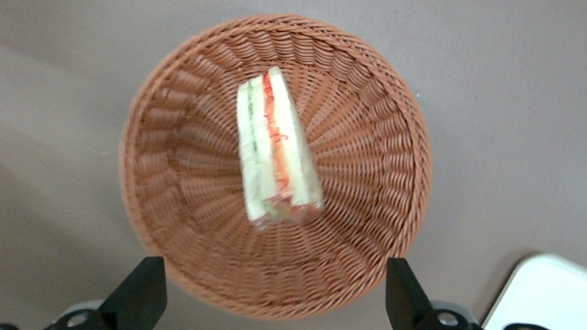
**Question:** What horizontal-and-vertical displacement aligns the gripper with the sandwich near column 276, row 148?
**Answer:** 0.5 inches left, 1.0 inches up.

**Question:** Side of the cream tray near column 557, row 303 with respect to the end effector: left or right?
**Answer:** Right.

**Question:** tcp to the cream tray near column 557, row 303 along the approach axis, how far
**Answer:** About 9.3 inches.

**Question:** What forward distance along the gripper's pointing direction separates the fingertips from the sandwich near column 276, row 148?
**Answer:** About 5.8 inches.

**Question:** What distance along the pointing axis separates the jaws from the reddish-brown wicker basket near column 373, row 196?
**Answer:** About 9.1 inches.

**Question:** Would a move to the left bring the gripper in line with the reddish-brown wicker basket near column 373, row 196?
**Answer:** No.

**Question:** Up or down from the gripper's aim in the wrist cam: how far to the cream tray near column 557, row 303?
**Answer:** 6.8 inches down.

